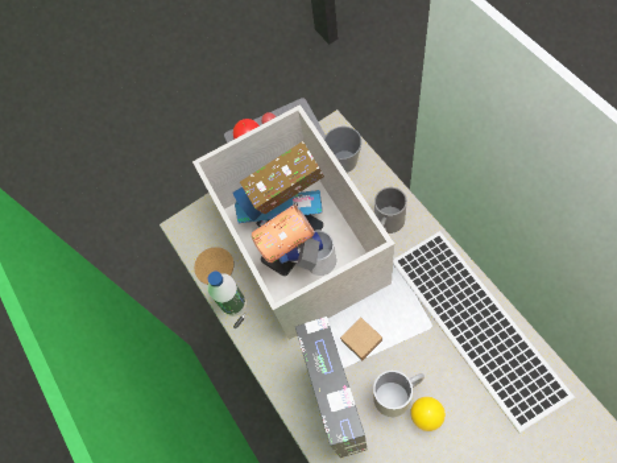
- What's the z-distance of the cup at pixel [344, 145] from the camera?
- Somewhere near 4.7 ft.
- i need the depth for the box at pixel [331, 388]
- Somewhere near 3.0 ft.
- How much distance separates the camera from the mug at pixel [390, 205]?
- Roughly 4.5 ft.
- What's the camera's distance to the spot at [452, 276]?
- Its depth is about 4.2 ft.
- what depth is the spot at [302, 89] at
- That's 8.5 ft.
